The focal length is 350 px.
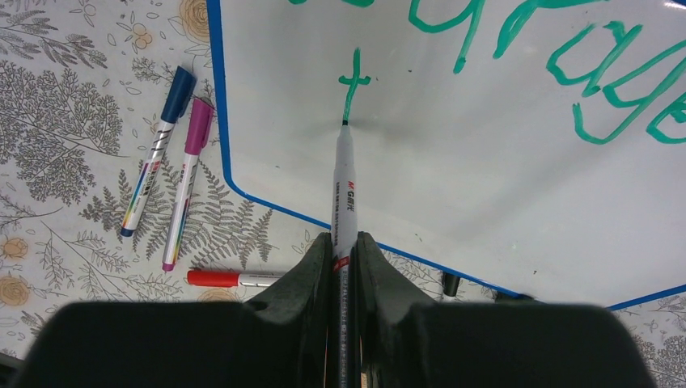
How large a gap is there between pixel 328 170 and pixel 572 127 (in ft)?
0.42

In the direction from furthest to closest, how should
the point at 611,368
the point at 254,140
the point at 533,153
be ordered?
1. the point at 254,140
2. the point at 533,153
3. the point at 611,368

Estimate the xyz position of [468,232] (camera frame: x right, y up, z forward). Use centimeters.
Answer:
(8.2, -2.3, 23.3)

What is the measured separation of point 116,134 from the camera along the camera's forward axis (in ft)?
0.90

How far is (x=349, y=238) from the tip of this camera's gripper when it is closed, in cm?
2.0

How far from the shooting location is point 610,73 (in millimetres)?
125

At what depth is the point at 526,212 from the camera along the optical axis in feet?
0.66

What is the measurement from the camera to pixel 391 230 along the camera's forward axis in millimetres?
258

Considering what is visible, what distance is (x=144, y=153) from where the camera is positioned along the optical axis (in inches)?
10.88

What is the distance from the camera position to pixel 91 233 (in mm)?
287

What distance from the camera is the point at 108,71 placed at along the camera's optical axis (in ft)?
0.87

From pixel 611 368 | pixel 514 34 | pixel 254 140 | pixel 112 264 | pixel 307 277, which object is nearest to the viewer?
pixel 611 368

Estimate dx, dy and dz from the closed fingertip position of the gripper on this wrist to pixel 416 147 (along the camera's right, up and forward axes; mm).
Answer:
(37, 45, 33)

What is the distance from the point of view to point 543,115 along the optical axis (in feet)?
0.48

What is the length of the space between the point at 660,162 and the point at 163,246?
0.33 meters

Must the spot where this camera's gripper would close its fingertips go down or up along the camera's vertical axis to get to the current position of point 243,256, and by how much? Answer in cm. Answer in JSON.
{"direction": "down", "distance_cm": 3.1}

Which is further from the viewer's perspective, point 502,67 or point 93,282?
point 93,282

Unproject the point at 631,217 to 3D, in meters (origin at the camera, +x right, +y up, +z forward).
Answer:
(0.150, -0.010, 0.181)

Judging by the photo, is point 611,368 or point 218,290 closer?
point 611,368

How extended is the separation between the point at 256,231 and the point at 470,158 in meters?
0.18

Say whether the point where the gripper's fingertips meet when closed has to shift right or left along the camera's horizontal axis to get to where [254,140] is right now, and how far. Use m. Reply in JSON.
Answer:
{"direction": "left", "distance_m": 0.055}

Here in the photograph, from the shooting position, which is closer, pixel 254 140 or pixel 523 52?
pixel 523 52

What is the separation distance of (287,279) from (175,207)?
21.8 centimetres

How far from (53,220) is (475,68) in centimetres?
33.4

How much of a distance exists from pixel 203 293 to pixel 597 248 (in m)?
0.29

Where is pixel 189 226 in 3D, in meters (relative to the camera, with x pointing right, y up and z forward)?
(-0.129, -0.024, 0.288)

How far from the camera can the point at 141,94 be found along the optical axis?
268mm
